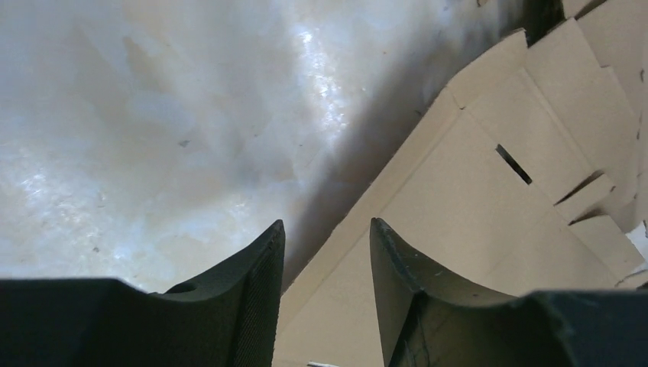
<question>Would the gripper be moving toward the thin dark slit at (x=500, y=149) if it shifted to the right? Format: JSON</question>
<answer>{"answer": true}</answer>
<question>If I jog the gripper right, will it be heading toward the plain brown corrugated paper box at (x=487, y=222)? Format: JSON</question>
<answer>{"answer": true}</answer>
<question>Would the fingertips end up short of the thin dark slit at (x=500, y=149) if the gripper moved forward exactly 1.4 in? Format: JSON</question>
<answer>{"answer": true}</answer>
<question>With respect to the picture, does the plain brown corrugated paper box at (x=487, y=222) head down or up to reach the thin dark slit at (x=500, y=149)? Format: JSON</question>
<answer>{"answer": "up"}</answer>
